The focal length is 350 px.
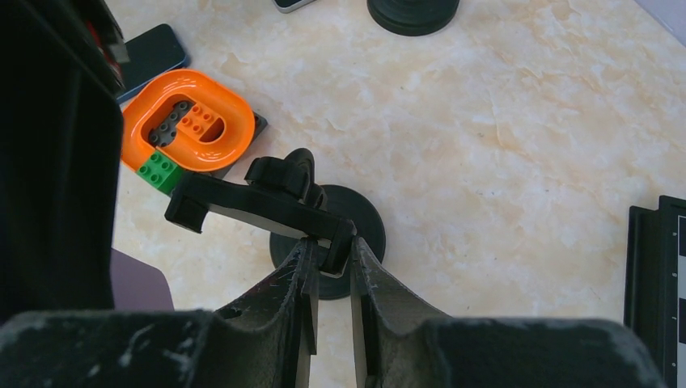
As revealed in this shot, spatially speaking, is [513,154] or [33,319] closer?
[33,319]

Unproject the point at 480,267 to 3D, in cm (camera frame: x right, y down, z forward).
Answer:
(13.2, 6.8, 33.5)

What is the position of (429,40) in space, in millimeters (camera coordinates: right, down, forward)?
(103, -185, 414)

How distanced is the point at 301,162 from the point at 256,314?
0.359 ft

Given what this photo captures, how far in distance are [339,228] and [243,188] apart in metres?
0.044

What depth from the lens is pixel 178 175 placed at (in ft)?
1.171

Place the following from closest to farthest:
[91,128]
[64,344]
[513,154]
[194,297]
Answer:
1. [64,344]
2. [91,128]
3. [194,297]
4. [513,154]

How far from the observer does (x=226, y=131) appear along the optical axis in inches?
14.04

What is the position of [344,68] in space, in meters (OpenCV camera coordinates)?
(0.001, -0.150, 0.408)

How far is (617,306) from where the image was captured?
1.046 feet

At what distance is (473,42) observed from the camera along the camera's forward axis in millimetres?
411

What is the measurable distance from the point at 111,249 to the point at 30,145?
0.111 ft

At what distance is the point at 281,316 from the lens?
6.9 centimetres

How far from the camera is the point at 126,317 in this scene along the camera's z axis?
3.3 cm

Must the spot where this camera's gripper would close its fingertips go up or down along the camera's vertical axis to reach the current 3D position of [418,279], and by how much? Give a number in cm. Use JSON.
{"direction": "down", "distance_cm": 5.9}

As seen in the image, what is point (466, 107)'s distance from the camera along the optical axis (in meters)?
0.386

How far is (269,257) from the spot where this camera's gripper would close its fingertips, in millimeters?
213

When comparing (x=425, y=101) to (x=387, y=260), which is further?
(x=425, y=101)

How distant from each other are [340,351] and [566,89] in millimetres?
370

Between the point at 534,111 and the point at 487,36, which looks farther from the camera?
the point at 487,36

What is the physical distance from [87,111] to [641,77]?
20.13 inches

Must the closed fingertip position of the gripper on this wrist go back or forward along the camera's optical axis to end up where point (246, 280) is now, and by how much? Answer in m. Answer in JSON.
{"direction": "forward", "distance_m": 0.192}

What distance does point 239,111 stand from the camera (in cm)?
36.7

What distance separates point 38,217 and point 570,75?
1.559 ft

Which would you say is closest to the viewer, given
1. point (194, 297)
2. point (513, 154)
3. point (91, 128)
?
point (91, 128)

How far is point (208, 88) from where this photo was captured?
0.377 metres

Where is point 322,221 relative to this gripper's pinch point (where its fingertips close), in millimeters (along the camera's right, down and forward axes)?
(-4, -10, -8)
